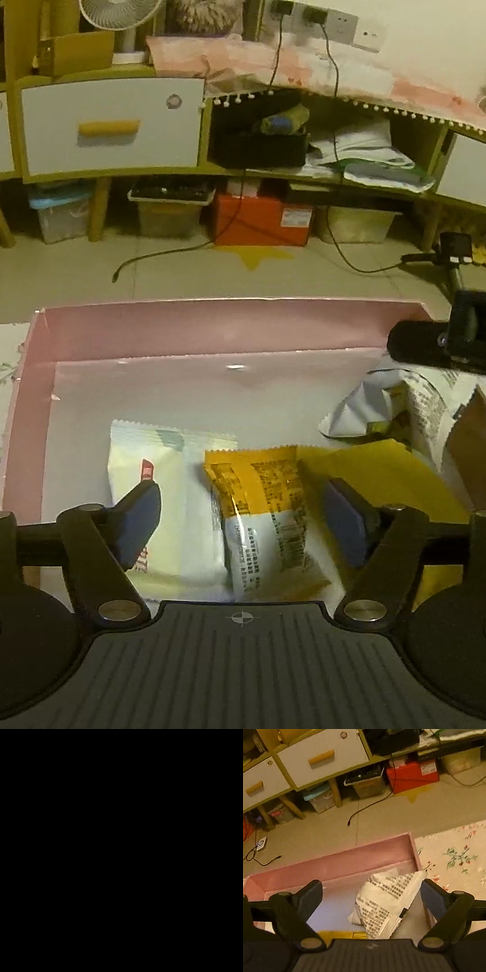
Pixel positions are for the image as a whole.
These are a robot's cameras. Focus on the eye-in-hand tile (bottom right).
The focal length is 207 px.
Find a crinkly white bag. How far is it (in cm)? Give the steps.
Pixel: (387, 904)
Endpoints: (363, 885), (408, 910)
Apparent size = √((408 - 363)² + (910 - 885)²) = 51 px
Actual size ≈ 4.6 cm
Depth = focal length × actual size / apparent size = 207 × 4.6 / 51 = 18.7 cm
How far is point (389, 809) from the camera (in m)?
0.912
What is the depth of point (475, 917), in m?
0.077
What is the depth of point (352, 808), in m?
1.012
